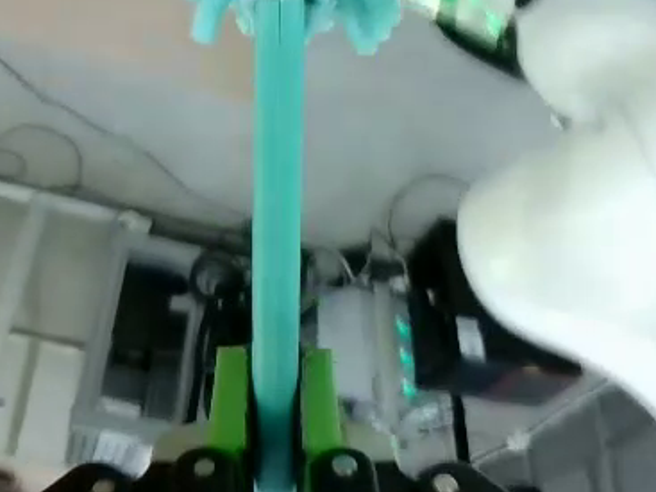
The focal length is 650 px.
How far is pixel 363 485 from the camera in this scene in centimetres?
10.3

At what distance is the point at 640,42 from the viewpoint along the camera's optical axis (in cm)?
33.1

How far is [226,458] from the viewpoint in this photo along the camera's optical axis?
0.367 ft

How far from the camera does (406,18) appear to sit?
4.649 ft

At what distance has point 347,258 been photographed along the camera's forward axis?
2142 millimetres

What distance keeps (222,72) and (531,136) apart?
54.45 inches

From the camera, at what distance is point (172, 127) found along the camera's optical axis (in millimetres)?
1688

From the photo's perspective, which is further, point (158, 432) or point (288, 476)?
point (158, 432)

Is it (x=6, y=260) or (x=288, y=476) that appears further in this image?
(x=6, y=260)

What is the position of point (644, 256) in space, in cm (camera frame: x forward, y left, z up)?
(30.3, -16.1, -0.7)

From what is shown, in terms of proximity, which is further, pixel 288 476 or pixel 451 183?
pixel 451 183

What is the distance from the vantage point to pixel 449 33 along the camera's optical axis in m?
0.60

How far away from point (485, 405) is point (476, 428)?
33.1cm

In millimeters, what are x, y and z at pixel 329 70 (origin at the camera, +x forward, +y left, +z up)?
(1533, -8, 423)

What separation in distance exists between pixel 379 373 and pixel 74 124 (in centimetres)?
120.8

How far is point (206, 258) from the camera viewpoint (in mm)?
1920

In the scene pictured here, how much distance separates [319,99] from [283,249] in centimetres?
152.7

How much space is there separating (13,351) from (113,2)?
260.3cm

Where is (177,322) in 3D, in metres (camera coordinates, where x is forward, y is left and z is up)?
(1.957, 0.459, -0.241)

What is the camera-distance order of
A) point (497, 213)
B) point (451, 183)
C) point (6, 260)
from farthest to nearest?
point (6, 260), point (451, 183), point (497, 213)

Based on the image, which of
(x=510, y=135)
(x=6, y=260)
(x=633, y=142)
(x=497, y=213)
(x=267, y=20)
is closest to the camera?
(x=267, y=20)

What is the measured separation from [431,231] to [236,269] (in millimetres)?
614

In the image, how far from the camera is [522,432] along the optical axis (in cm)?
356.0
